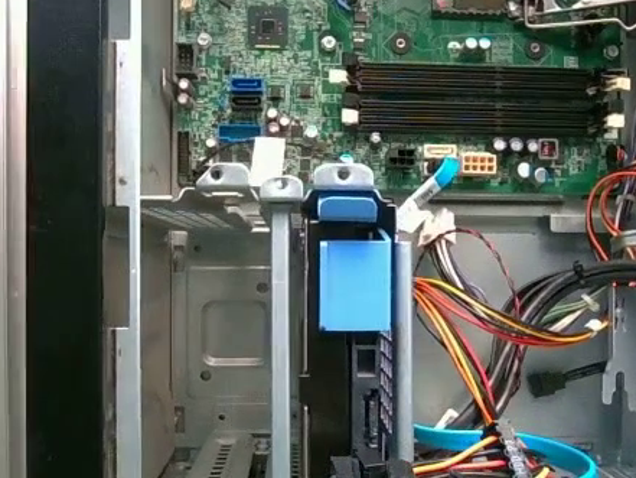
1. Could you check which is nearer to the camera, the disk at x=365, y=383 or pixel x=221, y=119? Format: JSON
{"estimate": "disk at x=365, y=383"}
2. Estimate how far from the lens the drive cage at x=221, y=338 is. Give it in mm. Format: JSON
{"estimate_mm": 313}
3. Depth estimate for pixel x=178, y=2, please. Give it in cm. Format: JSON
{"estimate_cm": 30.3}
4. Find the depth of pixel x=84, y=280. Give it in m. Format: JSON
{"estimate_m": 0.144}
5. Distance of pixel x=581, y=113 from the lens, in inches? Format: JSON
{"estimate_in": 12.0}
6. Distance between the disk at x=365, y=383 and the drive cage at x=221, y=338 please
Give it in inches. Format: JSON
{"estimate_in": 6.4}
